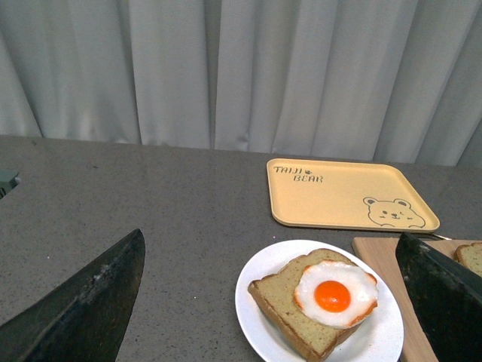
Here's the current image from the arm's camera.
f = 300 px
**Question:** How far from the camera would you say the plate at 377,341 is? [centimetres] Digits only.
**Answer:** 33.5

**Question:** Should you shift left or right to be lined up with the plate at 377,341?
**Answer:** right

**Question:** The plate at 377,341: how far above or below the gripper axis, as the wrist camera sees it? [centimetres] Digits only. Count up as positive.
**Answer:** -25.0

